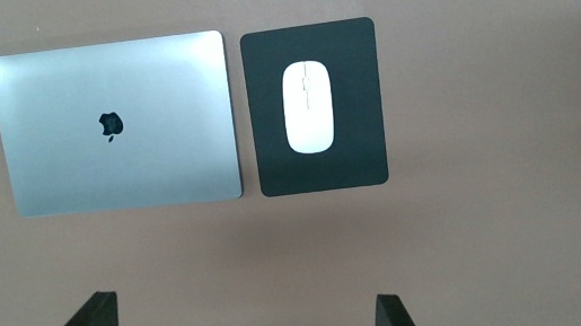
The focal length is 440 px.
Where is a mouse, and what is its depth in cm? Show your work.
Position in the image: (306, 78)
Opposite edges: (304, 60), (311, 153)
Size in pixels = sqrt((311 - 304)^2 + (153 - 60)^2) = 93 px
Physical size ≈ 11.6 cm
Distance = focal length * physical size / size in pixels = 440 * 11.6 / 93 = 54.9 cm
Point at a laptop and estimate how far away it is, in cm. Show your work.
Position in the image: (115, 125)
Opposite edges: (2, 141), (232, 113)
Size in pixels = sqrt((232 - 2)^2 + (141 - 113)^2) = 232 px
Physical size ≈ 30.5 cm
Distance = focal length * physical size / size in pixels = 440 * 30.5 / 232 = 57.8 cm
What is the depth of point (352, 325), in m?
0.597
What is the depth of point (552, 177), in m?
0.547
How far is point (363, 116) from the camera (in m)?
0.545
